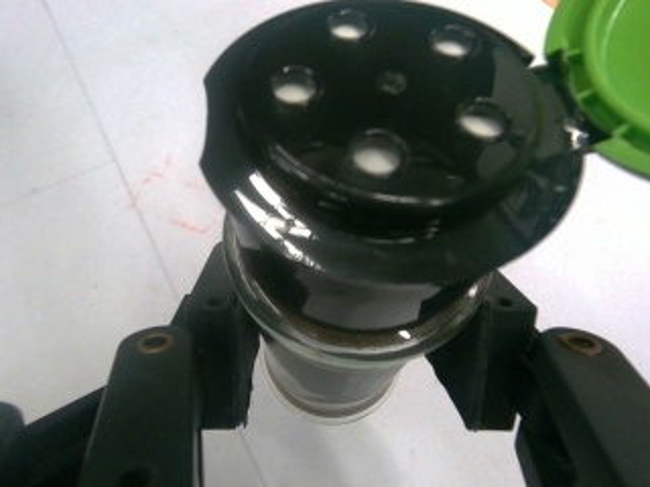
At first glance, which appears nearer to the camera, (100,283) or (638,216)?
(100,283)

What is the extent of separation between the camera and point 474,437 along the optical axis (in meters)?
0.170

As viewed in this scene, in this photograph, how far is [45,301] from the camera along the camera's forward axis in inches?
7.35

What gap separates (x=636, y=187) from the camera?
0.231m

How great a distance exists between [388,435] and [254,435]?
0.167ft

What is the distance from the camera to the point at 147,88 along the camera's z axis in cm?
25.0

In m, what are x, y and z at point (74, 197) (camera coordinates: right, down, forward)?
(-0.125, -0.023, 0.212)

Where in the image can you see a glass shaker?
(378, 234)

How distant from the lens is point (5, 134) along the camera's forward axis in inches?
9.00

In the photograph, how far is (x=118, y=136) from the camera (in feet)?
0.761

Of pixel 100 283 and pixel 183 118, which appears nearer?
pixel 100 283

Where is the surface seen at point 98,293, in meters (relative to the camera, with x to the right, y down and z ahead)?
(-0.101, 0.022, 0.190)

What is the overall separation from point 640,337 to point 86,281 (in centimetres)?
24.1

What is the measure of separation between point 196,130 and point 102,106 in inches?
2.29

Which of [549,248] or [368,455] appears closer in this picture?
[368,455]

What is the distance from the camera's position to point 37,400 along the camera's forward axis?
167mm

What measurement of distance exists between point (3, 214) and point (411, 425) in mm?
211

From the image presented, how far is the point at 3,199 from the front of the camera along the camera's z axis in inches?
8.26
